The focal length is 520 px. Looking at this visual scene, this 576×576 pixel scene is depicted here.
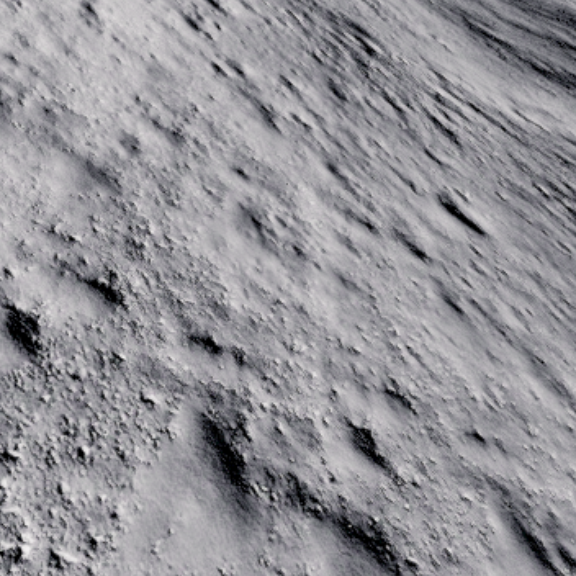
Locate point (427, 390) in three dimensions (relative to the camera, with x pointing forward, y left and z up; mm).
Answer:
(7889, -2083, -1476)

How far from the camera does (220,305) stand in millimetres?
7015

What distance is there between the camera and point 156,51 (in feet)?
36.6

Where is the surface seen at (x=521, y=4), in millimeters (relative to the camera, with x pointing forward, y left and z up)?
(62613, -29543, 36080)

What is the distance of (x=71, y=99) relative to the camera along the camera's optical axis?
330 inches

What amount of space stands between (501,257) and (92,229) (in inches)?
374

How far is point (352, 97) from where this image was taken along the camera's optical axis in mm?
15637

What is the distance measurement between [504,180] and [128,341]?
14.5 metres

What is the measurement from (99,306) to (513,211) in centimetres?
1275

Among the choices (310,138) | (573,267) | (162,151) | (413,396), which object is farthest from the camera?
(573,267)

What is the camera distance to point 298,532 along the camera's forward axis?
5.49 m

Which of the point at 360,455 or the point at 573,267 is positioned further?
the point at 573,267

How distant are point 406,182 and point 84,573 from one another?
10891mm

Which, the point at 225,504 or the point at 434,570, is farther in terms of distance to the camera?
the point at 434,570

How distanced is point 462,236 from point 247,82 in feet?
21.0

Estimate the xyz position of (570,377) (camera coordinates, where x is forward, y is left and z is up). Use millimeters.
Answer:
(10043, -5383, -1650)

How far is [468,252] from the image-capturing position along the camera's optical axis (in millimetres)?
11772

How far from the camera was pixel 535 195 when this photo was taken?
55.7 ft

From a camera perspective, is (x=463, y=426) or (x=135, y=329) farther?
(x=463, y=426)

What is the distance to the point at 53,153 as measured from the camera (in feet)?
24.1

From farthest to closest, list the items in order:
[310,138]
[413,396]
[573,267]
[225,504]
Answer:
1. [573,267]
2. [310,138]
3. [413,396]
4. [225,504]

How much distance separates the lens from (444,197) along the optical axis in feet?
44.0

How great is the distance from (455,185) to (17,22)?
1109 centimetres
